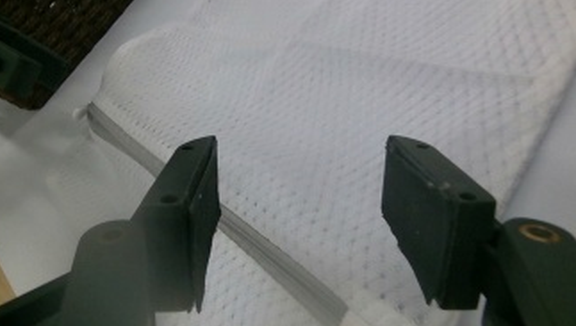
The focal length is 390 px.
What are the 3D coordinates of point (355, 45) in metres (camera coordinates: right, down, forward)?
(0.039, -0.068, 0.224)

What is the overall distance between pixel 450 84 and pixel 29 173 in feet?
1.075

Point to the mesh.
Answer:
[389, 63]

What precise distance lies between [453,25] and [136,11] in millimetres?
323

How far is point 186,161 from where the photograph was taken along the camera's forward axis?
0.304 feet

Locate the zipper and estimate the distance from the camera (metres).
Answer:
(132, 146), 0.266 metres

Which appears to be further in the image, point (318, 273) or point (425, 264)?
point (318, 273)

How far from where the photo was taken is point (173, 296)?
0.079 metres

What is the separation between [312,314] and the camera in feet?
0.518

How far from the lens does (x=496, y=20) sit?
189mm

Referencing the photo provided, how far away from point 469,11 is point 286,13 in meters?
0.123

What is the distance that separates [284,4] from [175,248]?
244 mm

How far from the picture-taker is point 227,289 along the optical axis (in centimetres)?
18.0

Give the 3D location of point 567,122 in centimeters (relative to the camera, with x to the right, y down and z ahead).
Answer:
(10.7, -1.6, 15.3)

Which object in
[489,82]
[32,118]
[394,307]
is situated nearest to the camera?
[394,307]

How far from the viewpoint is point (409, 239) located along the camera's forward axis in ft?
0.291

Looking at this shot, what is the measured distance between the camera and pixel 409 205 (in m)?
0.087

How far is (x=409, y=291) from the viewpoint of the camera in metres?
0.148

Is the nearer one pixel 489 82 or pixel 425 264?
pixel 425 264
